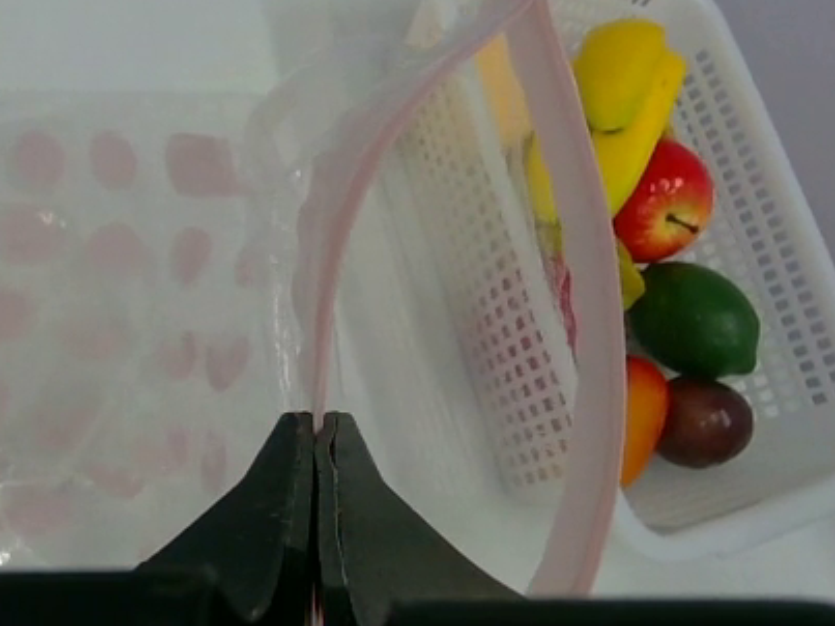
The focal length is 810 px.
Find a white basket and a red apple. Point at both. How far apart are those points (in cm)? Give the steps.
White basket: at (827, 434), depth ~ 48.9 cm
Red apple: at (666, 214), depth ~ 49.6 cm
Gap in the image plane ~ 16.6 cm
Depth gap = 49.6 - 48.9 = 0.7 cm
Total distance = sqrt(gap in the image plane**2 + depth gap**2) = sqrt(16.6**2 + 0.7**2) = 16.6 cm
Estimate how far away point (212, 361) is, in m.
0.392
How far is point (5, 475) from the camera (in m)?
0.331
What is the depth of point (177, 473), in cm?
36.6
